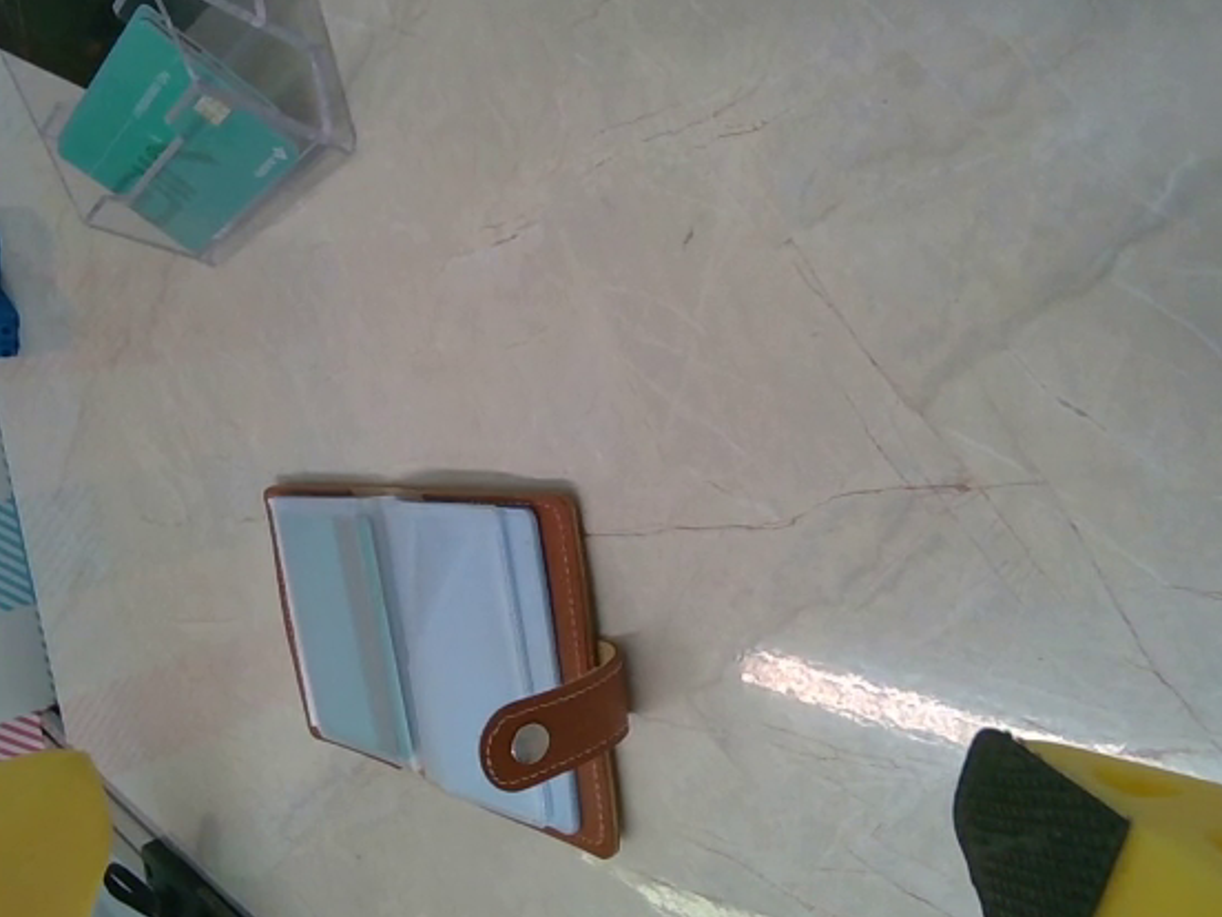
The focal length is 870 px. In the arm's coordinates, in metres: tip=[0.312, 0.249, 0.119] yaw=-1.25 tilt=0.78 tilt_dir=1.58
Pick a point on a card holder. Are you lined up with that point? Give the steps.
Card holder: pixel (435, 661)
Spot straight below the gripper: (916, 543)
Offset right in the image ~ -0.136 m
Offset up in the image ~ -0.067 m
Image right, in the arm's axes = (cos(yaw), sin(yaw)) = (cos(-1.25), sin(-1.25)) = (0.315, -0.949)
Image up, in the arm's axes = (-sin(yaw), cos(yaw)) = (0.949, 0.315)
Move = offset right * image right + offset up * image up = -0.136 * (0.315, -0.949) + (-0.067) * (0.949, 0.315) = (-0.106, 0.108) m
New position = tip + move = (0.312, 0.249) + (-0.106, 0.108) = (0.206, 0.357) m
Distance to move = sqrt((-0.106)**2 + 0.108**2) = 0.151 m
Lined up (within 0.02 m)? 0.151 >= 0.02, so no
